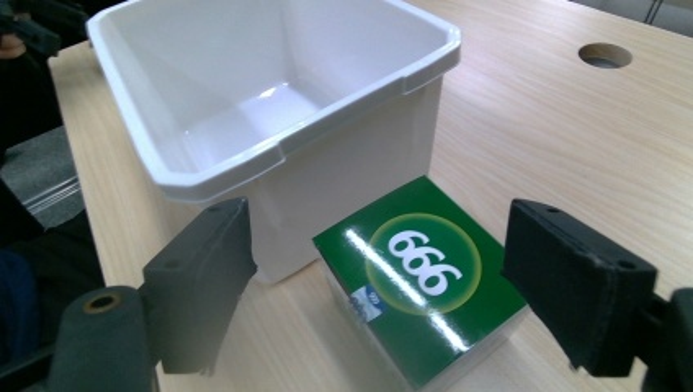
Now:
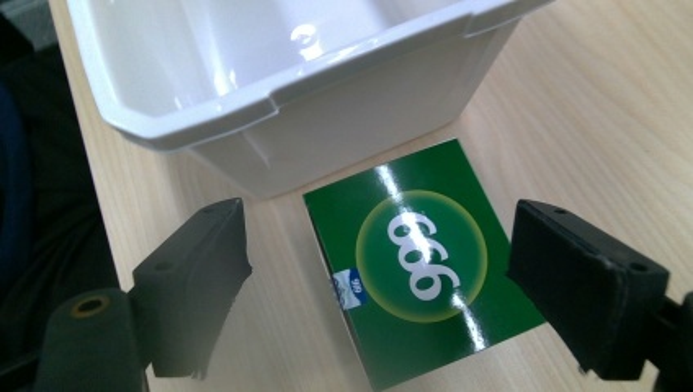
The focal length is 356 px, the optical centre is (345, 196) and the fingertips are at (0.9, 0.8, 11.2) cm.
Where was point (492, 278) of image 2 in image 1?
[486, 280]
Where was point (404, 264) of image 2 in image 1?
[410, 270]
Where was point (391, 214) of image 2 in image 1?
[389, 235]
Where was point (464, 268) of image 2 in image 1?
[462, 265]
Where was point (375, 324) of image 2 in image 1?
[397, 326]
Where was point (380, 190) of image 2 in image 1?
[375, 219]
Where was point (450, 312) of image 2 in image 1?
[459, 301]
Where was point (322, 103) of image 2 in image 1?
[317, 159]
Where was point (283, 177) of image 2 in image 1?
[291, 245]
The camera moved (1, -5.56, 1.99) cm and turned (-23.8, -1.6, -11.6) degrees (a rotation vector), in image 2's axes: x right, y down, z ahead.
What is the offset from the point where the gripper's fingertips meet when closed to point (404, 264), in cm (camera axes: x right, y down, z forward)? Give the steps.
Same point in image 1: (410, 270)
Lens distortion: small
Corrected for the turn = (410, 270) rotated by (23.8, 1.6, 11.6) degrees = (419, 134)
Shift in y = 134 − 264 = -130 px
Pixels from centre = 134 − 196 = -62 px
Depth = (focal length × move down − pixels from centre × move ahead) / shift = (356 × (-5.56) − (-62) × 1.99) / (-130) = (-1979.36 − (-123.38)) / (-130) = -1855.98 / (-130) = 14.3 cm
Right of the camera = (x − centre x) × depth / focal length = (404 − 345) × 14.3 / 356 = 2.4 cm
Down from the camera = (y − centre y) × depth / focal length = (264 − 196) × 14.3 / 356 = 2.7 cm
Offset = (right, down, depth) − fingertips = (2.4, 2.7, 14.3) − (0.9, 0.8, 11.2) = (1.5, 1.9, 3.1) cm
Would the fingertips close on that exact spot? no
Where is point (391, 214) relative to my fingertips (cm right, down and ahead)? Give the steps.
Same point in image 1: (389, 235)
Lens distortion: small
Corrected for the turn = (389, 235) rotated by (23.8, 1.6, 11.6) degrees = (407, 94)
Shift in y = 94 − 214 = -120 px
Pixels from centre = 94 − 196 = -102 px
Depth = (focal length × move down − pixels from centre × move ahead) / shift = (356 × (-5.56) − (-102) × 1.99) / (-120) = (-1979.36 − (-202.98)) / (-120) = -1776.38 / (-120) = 14.8 cm
Right of the camera = (x − centre x) × depth / focal length = (391 − 345) × 14.8 / 356 = 1.9 cm
Down from the camera = (y − centre y) × depth / focal length = (214 − 196) × 14.8 / 356 = 0.7 cm
Offset = (right, down, depth) − fingertips = (1.9, 0.7, 14.8) − (0.9, 0.8, 11.2) = (1.0, -0.1, 3.6) cm
Would the fingertips close on that exact spot? no
